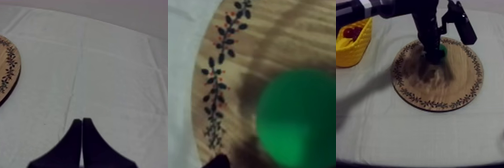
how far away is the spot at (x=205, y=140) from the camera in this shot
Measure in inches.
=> 9.5 inches
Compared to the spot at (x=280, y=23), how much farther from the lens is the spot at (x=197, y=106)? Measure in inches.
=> 1.6 inches
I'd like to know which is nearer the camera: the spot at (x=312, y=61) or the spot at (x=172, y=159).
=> The spot at (x=312, y=61)
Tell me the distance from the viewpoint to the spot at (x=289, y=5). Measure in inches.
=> 7.7 inches
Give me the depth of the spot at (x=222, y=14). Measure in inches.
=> 8.7 inches
